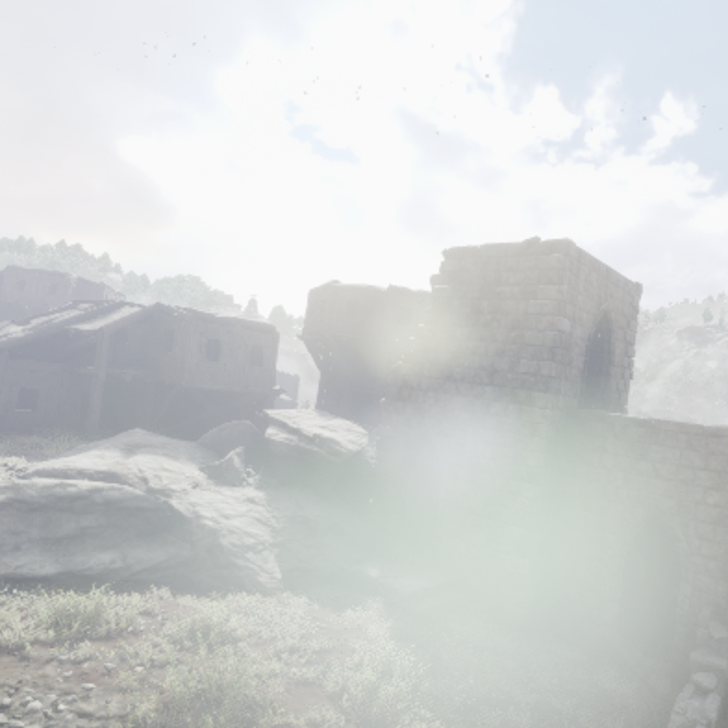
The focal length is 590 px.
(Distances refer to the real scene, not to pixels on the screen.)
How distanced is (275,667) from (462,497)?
26.0ft

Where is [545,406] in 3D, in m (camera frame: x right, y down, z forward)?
(4.95, 1.18, 15.41)

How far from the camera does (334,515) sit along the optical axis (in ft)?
60.6

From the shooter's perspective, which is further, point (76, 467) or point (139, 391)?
point (139, 391)

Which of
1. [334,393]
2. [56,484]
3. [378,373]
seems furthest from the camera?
[334,393]

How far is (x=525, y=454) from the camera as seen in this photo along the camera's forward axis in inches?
616

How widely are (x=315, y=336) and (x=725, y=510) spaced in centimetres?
2418

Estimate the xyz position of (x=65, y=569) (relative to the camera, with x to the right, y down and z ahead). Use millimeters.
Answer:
(-6212, 4416, 13288)

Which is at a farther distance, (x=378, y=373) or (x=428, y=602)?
(x=378, y=373)

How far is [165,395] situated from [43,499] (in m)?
13.1

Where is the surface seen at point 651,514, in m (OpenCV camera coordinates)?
(7.39, 3.87, 14.24)

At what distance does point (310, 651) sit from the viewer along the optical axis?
1155cm

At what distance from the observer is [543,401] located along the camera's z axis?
609 inches

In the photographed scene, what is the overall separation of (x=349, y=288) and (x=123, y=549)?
21182 mm

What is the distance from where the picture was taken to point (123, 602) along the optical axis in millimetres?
12436

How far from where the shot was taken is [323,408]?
37829 mm

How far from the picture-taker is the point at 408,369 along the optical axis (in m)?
18.9

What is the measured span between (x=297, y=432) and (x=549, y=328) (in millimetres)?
9668

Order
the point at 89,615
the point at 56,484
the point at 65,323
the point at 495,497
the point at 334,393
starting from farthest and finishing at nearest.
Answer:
the point at 334,393 > the point at 65,323 > the point at 495,497 > the point at 56,484 > the point at 89,615

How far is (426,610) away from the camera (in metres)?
14.9

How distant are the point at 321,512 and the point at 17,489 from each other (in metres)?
7.78

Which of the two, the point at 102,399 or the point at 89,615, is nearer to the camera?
the point at 89,615

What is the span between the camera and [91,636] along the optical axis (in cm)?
1100
